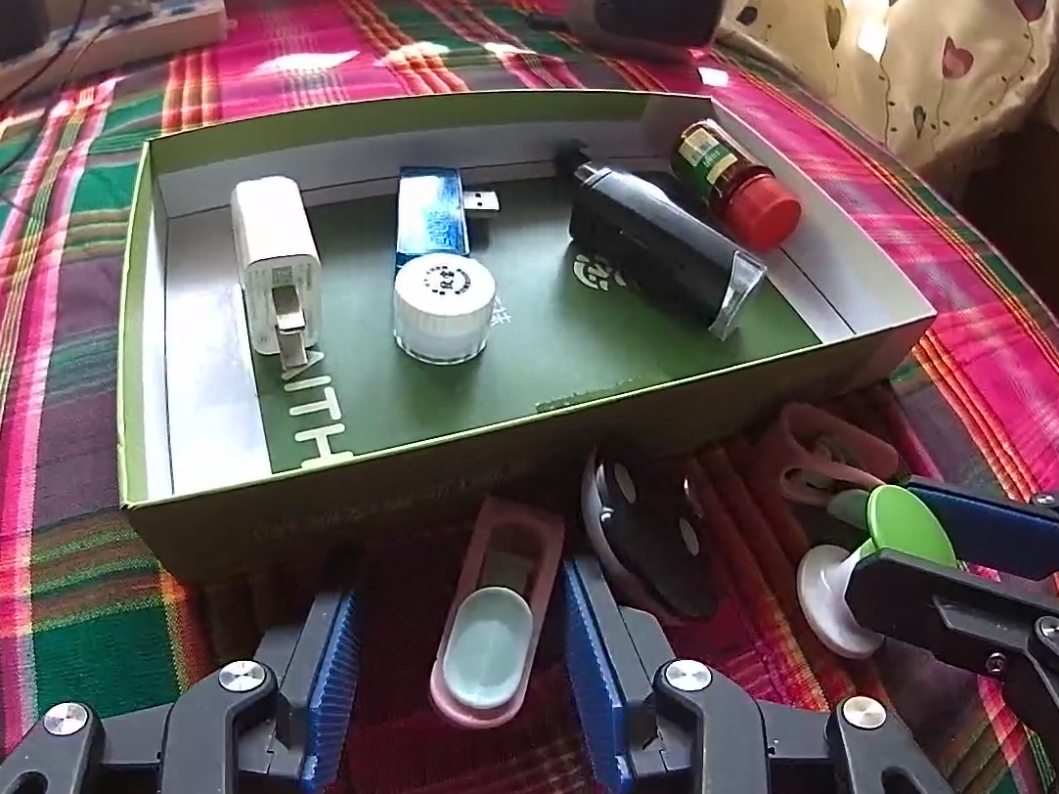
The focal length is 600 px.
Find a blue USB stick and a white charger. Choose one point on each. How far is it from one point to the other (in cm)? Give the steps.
Blue USB stick: pixel (431, 211), depth ≈ 18.4 cm
White charger: pixel (275, 260), depth ≈ 13.8 cm
Offset in the image plane ≈ 4.4 cm
Depth offset = 18.4 − 13.8 = 4.6 cm
Straight-line distance = √(offset in the image plane² + depth offset²) = √(4.4² + 4.6²) = 6.4 cm
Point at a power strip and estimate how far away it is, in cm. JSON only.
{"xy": [69, 55], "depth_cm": 28.8}
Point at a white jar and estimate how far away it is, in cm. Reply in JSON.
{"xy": [443, 309], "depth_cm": 15.2}
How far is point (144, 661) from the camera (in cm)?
11.0
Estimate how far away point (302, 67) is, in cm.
29.9
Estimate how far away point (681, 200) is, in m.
0.233
